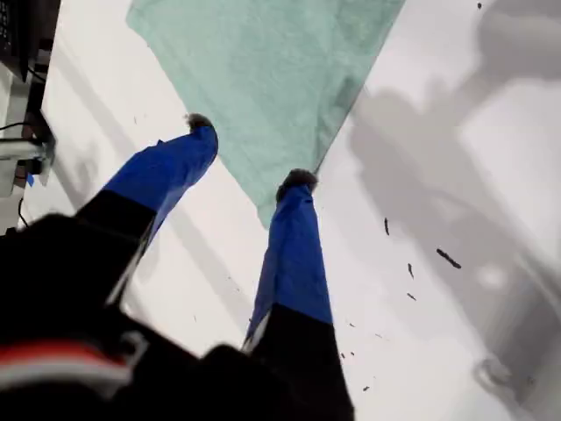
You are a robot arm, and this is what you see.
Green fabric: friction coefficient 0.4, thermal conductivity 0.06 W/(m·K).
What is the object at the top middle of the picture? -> It is a piece of pale green fabric.
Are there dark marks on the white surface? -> Yes, there are several.
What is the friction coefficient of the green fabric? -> The friction coefficient of the green fabric is 0.4.
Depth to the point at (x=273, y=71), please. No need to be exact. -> Approximately 33 cm.
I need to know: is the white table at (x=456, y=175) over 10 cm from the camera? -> yep
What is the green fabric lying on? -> The green fabric is lying on a white surface.
